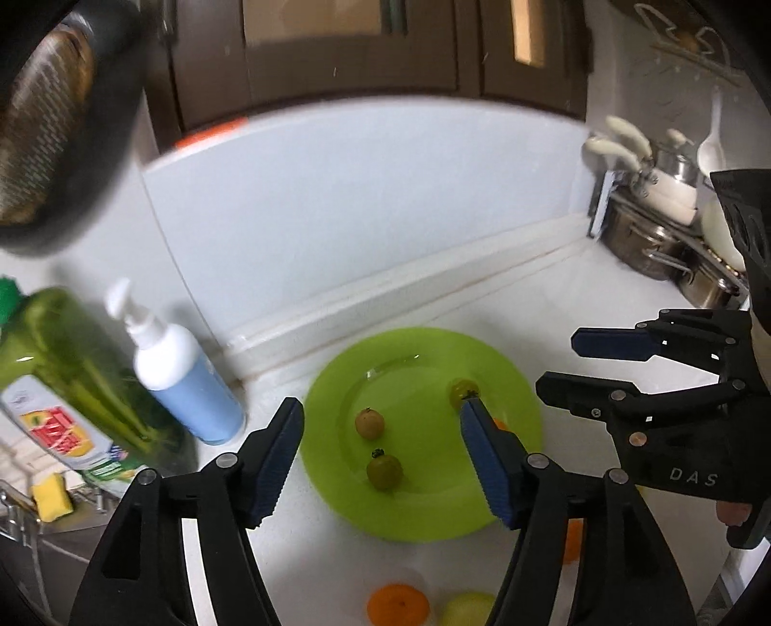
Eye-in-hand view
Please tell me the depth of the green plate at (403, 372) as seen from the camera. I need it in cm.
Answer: Looks like 30.3 cm.
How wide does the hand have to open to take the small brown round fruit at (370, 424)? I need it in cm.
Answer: I'd put it at 2.6 cm.
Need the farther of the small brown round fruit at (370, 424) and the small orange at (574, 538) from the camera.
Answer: The small brown round fruit, by depth.
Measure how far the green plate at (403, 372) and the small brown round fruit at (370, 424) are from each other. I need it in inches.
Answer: It comes to 3.0 in.
